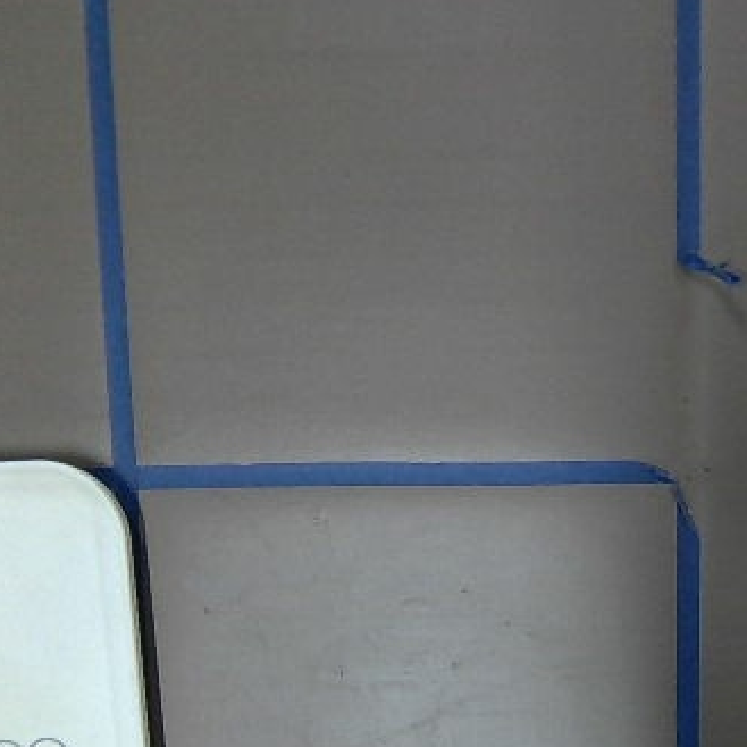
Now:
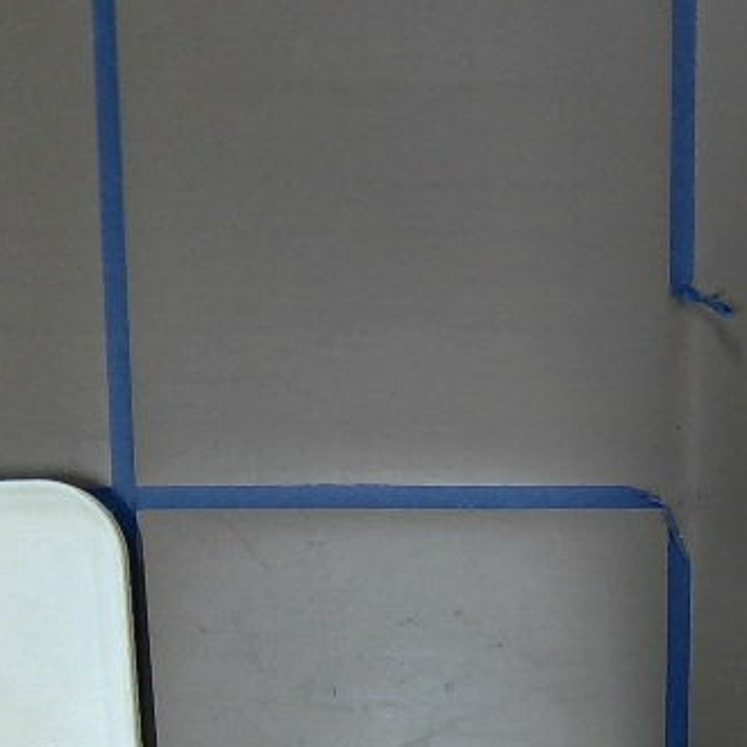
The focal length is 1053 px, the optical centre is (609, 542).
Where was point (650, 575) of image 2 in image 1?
[659, 551]
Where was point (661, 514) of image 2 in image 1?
[670, 489]
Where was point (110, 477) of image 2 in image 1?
[110, 457]
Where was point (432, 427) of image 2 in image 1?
[436, 403]
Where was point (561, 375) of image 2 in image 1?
[567, 349]
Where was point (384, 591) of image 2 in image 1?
[390, 570]
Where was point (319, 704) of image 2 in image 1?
[325, 685]
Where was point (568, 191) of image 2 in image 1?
[572, 160]
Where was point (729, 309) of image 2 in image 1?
[737, 279]
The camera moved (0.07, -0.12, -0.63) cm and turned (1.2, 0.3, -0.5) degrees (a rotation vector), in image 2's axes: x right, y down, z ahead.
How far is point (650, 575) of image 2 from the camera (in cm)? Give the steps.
Same point in image 1: (659, 551)
Lens distortion: small
With the camera's turn undone = (659, 551) rotated by (-1.2, -0.3, 0.5) degrees = (653, 573)
Parallax in x = 653 - 650 = 3 px, too small to triangulate
Depth ~ 45.7 cm
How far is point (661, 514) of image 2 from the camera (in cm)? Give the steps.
Same point in image 1: (670, 489)
Lens distortion: small
With the camera's turn undone = (670, 489) rotated by (-1.2, -0.3, 0.5) degrees = (665, 512)
Parallax in x = 665 - 661 = 4 px, too small to triangulate
Depth ~ 45.4 cm
